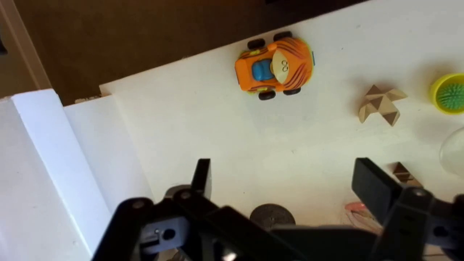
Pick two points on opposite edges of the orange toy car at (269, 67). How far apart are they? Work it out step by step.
True size ≈ 12.0 cm
Edge pixels: (237, 77), (313, 56)
Size in pixels = √((313 - 237)² + (77 - 56)²) = 79 px
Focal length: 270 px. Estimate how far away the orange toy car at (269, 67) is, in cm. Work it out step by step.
Distance = focal length × true size / size in pixels = 270 × 12.0 / 79 = 41.0 cm
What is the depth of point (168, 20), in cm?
121.2
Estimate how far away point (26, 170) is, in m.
0.35
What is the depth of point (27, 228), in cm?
38.8
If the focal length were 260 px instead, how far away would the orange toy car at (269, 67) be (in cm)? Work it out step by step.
Distance = focal length × true size / size in pixels = 260 × 12.0 / 79 = 39.5 cm
